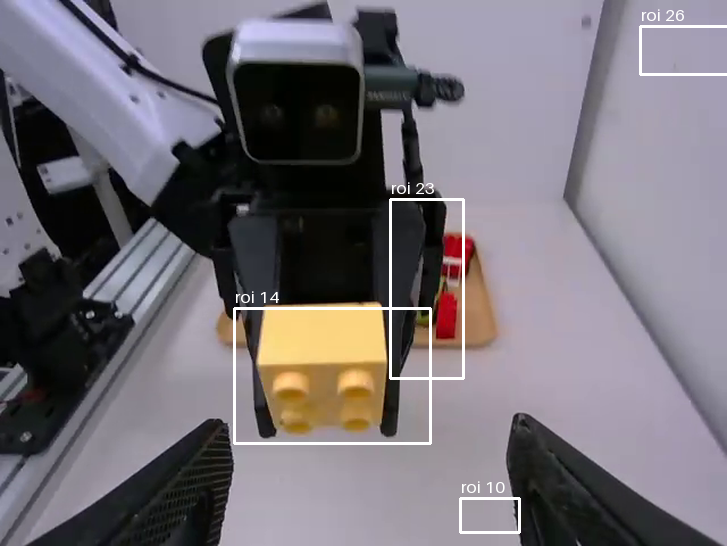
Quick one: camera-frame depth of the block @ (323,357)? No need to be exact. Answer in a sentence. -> The block @ (323,357) appears at a camera distance of 4 in.
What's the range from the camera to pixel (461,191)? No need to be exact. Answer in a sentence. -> The camera sees pixel (461,191) at a depth of 34 in.
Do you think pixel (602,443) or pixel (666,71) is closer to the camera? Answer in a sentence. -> Depth-wise, of pixel (602,443) and pixel (666,71), the nearer is pixel (602,443).
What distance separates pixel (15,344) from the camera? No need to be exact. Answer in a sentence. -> Pixel (15,344) sits 17 in from the camera.
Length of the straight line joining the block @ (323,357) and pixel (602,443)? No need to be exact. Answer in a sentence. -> The real-world distance between the block @ (323,357) and pixel (602,443) is approximately 18 in.
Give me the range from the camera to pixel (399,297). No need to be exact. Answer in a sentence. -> From the viewpoint of this photo, pixel (399,297) is 6 in away.
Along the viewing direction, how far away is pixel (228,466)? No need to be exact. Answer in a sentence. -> Pixel (228,466) sits 4 in from the camera.
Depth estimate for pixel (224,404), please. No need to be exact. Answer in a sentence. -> By my estimate, pixel (224,404) is 20 in from the camera.
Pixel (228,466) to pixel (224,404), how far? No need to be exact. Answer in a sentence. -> A straight line from pixel (228,466) to pixel (224,404) would be 18 in long.
